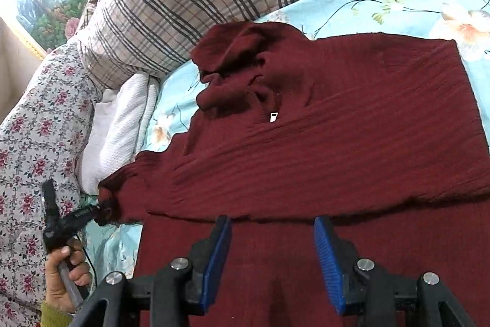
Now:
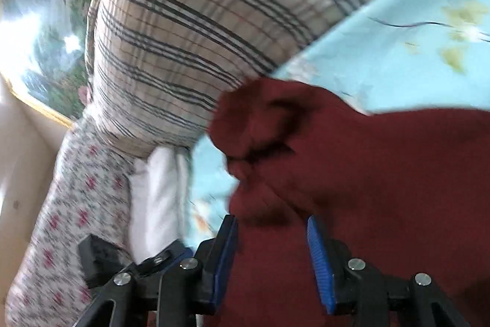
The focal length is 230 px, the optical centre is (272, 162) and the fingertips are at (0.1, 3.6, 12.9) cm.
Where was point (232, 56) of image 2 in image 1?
[230, 2]
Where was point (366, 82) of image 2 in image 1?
[319, 27]
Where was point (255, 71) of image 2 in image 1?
[242, 16]
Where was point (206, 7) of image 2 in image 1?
out of view
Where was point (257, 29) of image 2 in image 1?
out of view
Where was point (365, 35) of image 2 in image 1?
[326, 1]
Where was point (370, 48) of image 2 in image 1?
[326, 9]
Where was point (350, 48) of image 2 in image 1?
[313, 7]
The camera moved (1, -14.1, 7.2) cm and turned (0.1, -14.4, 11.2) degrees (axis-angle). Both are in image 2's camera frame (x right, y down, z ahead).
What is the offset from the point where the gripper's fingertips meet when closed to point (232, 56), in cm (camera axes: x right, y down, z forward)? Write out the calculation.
In image 1: (230, 2)
Lens distortion: too large to triangulate
Estimated depth ≈ 30.1 cm
Right of the camera ≈ -5.8 cm
Down from the camera ≈ -15.1 cm
Offset = (right, down, depth) − fingertips = (-5.8, -15.1, 30.1) − (0.1, 3.6, 12.9) = (-5.9, -18.7, 17.2) cm
If I closed now, would that point be between the fingertips? no
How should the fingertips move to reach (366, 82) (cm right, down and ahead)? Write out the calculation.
In image 1: (319, 27)
Lens distortion: too large to triangulate
Estimated depth ≈ 20.5 cm
Right of the camera ≈ 9.4 cm
Down from the camera ≈ -7.9 cm
Offset = (right, down, depth) − fingertips = (9.4, -7.9, 20.5) − (0.1, 3.6, 12.9) = (9.3, -11.5, 7.6) cm
If I closed now, would that point be between the fingertips? no
